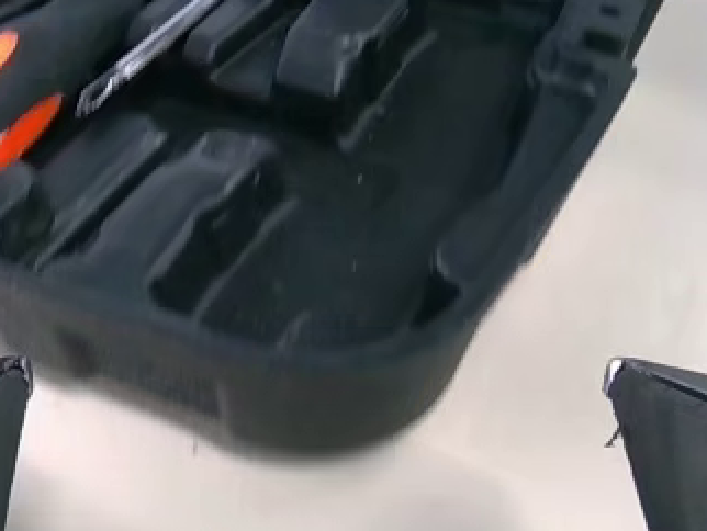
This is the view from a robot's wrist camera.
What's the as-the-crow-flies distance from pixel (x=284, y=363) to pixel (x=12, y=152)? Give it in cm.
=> Best guess: 9.3 centimetres.
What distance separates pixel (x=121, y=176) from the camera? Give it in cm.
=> Looks like 17.8 centimetres.
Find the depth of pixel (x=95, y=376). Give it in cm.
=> Around 15.0 centimetres.
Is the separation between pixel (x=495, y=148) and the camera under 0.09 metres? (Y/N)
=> N.
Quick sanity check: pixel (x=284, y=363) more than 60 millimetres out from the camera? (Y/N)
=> Y.
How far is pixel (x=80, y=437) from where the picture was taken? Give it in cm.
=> Depth: 14.9 centimetres.
